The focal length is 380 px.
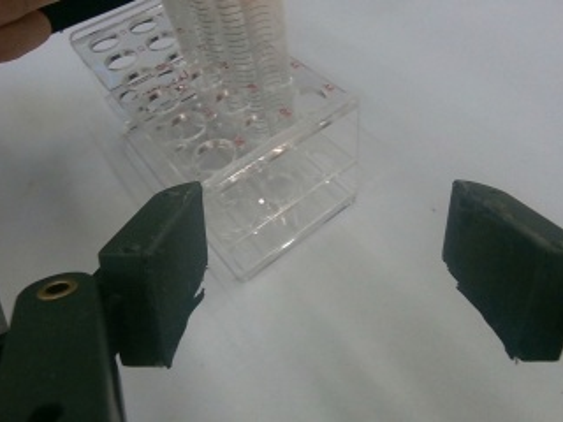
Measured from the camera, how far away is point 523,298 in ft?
0.201

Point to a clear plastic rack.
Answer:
[264, 189]

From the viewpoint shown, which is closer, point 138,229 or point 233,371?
point 138,229

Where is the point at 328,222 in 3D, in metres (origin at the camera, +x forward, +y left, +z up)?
(0.212, -0.026, -0.006)

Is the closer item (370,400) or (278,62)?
(370,400)

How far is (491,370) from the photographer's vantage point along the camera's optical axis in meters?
0.158

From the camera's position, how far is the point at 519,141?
22.6cm

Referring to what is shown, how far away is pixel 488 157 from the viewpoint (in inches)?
8.76

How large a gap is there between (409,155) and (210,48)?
0.426 feet

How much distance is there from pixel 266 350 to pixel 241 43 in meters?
0.141

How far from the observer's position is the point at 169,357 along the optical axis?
0.269 feet

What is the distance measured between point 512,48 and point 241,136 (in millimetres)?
243

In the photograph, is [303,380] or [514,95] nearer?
[303,380]

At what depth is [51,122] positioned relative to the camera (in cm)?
29.3

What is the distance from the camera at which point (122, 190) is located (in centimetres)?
24.4

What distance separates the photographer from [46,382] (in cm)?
5.5

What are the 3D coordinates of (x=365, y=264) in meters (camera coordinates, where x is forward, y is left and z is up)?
(0.194, -0.043, -0.027)

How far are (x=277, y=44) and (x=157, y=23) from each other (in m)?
0.094
